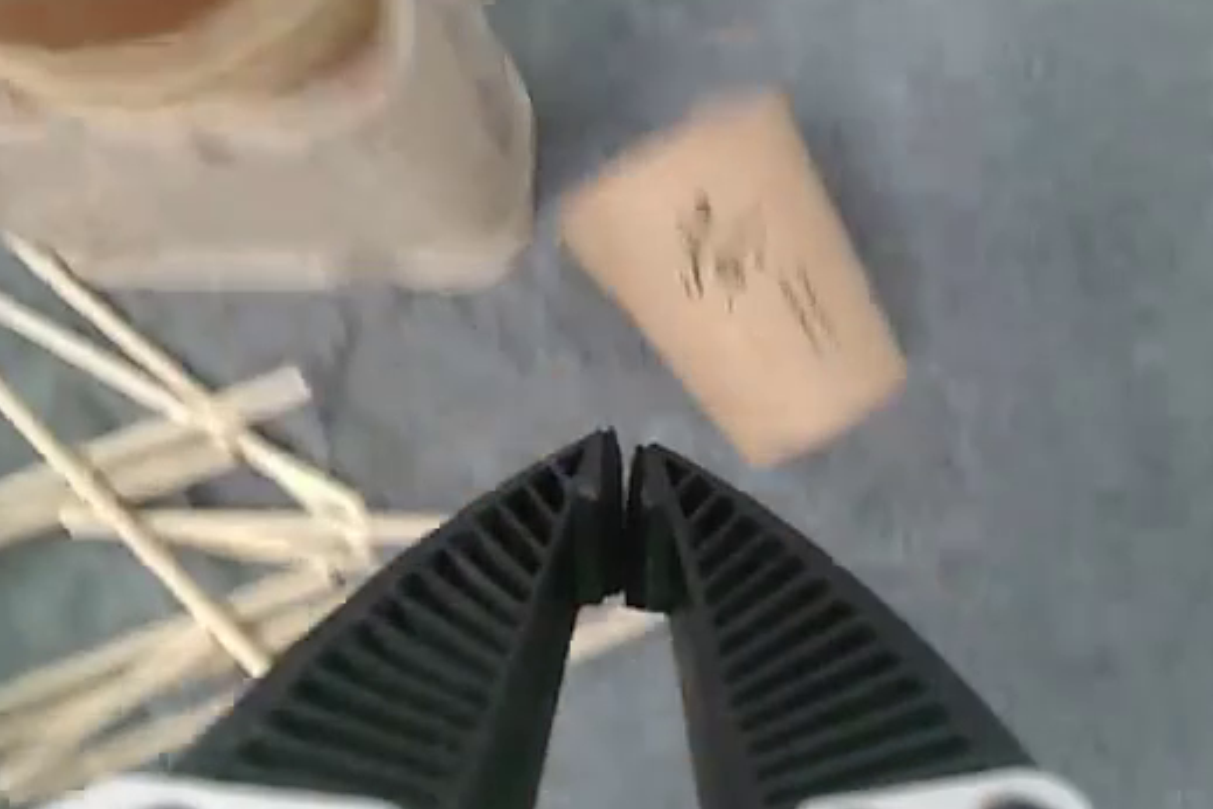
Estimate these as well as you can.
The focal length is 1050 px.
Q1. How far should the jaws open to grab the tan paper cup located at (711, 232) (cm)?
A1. 6 centimeters

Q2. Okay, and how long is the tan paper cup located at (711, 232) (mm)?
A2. 89 millimeters

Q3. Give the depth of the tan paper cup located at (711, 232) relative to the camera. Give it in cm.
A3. 27 centimeters

